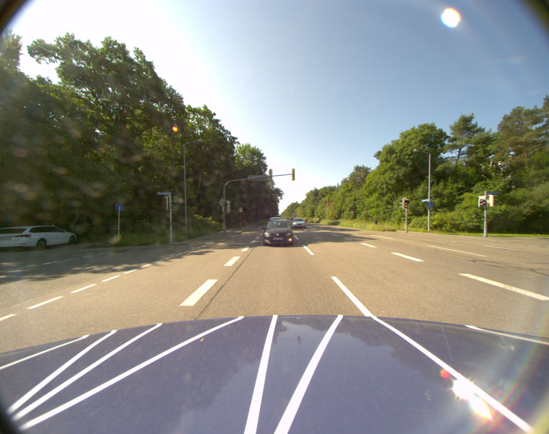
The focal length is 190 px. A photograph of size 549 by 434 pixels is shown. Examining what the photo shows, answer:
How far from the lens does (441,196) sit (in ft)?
74.9

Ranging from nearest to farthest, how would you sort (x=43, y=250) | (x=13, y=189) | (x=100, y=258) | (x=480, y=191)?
(x=100, y=258), (x=43, y=250), (x=13, y=189), (x=480, y=191)

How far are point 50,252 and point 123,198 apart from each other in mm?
7401

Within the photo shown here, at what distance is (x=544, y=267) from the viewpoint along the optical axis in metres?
6.22

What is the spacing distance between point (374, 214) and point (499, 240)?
20.7 meters

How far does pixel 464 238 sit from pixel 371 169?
1322 inches

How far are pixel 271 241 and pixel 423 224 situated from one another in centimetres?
1989

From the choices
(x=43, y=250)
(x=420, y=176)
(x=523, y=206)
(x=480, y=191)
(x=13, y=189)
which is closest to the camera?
(x=43, y=250)

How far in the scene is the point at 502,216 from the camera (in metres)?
18.7

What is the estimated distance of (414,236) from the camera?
15964 millimetres

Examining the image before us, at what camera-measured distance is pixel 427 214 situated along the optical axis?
79.2 feet

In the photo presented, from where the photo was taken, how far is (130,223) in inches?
703

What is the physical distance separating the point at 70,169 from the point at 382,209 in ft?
120

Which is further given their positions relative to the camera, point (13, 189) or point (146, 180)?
point (146, 180)

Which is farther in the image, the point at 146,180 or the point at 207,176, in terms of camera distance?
the point at 207,176

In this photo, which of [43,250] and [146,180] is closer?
[43,250]

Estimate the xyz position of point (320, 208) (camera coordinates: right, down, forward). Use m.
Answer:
(16.84, -3.86, 72.23)

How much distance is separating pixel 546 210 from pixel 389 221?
13743mm

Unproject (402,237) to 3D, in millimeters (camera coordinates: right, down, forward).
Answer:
(9918, 1455, 15096)

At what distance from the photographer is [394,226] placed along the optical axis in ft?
84.7

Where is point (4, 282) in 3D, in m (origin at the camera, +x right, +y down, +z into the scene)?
(-7.44, 1.74, 5.29)

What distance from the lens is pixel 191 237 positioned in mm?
17014

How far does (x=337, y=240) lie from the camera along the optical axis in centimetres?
1293
